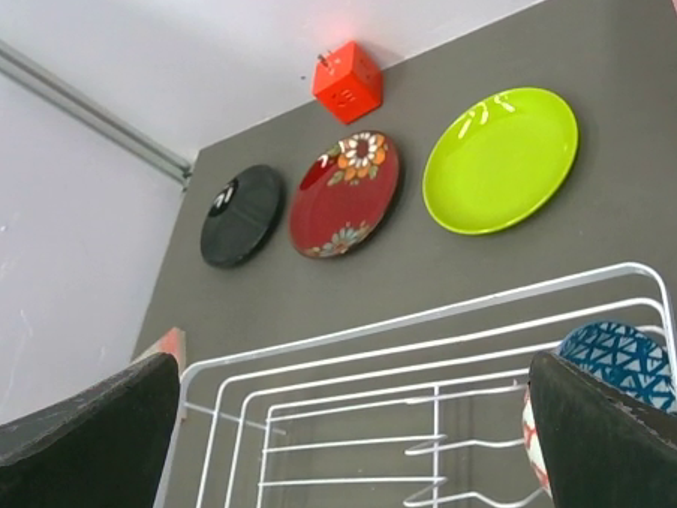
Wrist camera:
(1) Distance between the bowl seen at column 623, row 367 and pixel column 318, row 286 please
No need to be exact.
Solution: 36 centimeters
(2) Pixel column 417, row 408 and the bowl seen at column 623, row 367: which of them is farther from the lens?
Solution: pixel column 417, row 408
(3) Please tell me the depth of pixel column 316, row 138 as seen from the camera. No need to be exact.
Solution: 76 centimeters
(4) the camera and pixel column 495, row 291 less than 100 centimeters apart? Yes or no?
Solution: yes
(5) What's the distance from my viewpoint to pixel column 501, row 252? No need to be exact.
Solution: 50 centimeters
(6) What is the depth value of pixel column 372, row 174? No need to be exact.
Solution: 65 centimeters
